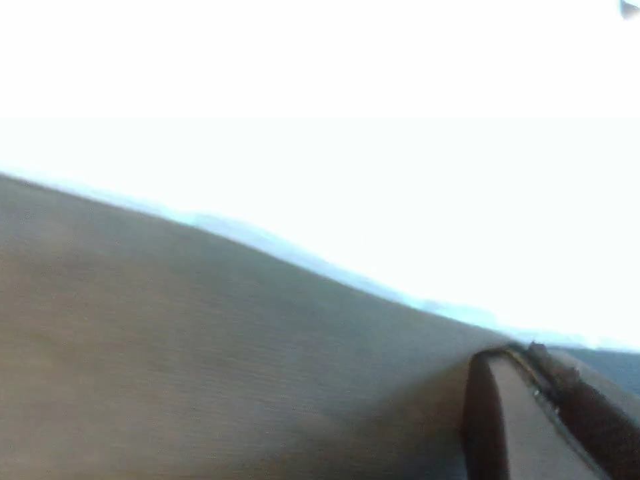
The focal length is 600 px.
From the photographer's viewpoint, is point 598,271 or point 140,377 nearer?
point 140,377

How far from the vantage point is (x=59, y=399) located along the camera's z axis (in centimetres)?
9.9

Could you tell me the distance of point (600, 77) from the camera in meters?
0.157

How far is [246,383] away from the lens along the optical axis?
110mm

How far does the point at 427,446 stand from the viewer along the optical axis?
0.117 m

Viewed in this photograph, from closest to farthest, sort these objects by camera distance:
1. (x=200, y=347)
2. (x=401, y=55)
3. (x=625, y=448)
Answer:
(x=625, y=448), (x=200, y=347), (x=401, y=55)

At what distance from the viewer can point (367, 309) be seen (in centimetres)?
12.1

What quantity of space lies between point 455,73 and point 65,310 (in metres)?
0.096

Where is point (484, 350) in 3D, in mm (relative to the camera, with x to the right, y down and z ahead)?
(32, 21, 118)

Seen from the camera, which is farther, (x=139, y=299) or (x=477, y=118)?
(x=477, y=118)

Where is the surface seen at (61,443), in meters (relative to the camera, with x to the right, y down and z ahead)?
(-0.043, 0.034, 0.097)

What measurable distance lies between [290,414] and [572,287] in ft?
0.249

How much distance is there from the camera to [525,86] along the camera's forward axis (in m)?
0.146

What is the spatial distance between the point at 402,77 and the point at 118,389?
0.085 metres

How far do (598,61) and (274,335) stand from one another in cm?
11.0

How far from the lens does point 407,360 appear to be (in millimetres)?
121

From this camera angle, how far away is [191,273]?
0.111m

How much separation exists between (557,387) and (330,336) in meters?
0.041

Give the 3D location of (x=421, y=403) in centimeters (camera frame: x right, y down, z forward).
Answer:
(2.0, 3.2, 11.9)

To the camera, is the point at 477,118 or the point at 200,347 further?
the point at 477,118

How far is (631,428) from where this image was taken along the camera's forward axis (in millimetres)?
92

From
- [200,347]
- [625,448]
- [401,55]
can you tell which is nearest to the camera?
[625,448]
